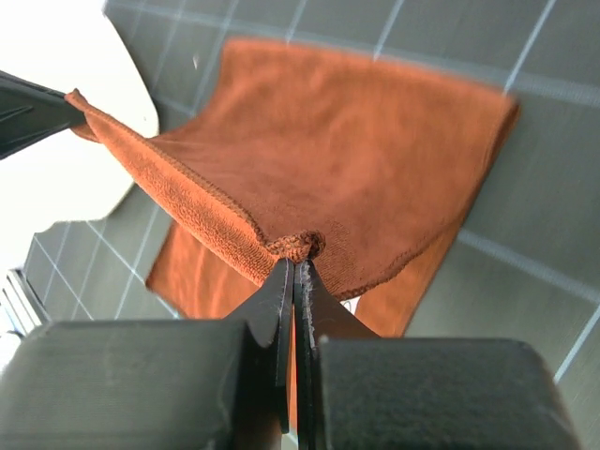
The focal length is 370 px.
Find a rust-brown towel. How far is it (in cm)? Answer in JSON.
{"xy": [352, 155], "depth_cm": 29.9}
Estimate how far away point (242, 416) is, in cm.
4.2
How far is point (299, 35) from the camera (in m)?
0.354
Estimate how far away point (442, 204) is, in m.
0.255
